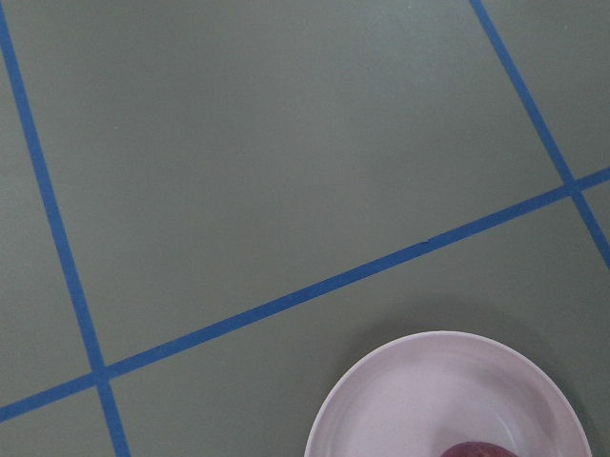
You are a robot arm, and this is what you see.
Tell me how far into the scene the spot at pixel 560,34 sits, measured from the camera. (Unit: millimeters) 397mm
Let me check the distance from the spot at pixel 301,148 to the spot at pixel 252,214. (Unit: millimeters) 70mm
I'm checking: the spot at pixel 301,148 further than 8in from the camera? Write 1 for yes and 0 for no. 1
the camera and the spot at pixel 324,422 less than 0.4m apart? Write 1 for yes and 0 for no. 1
